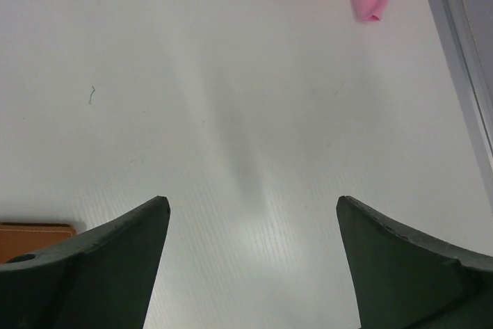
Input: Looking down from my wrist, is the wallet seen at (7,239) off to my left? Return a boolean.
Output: true
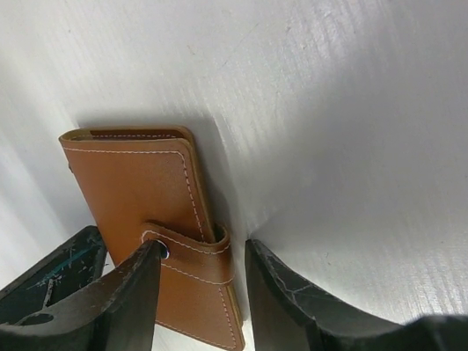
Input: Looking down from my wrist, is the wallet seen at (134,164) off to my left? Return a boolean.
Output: true
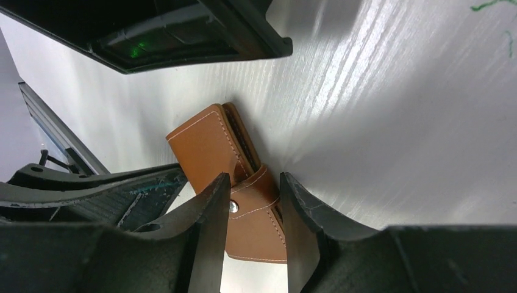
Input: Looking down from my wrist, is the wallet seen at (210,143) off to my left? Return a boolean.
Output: true
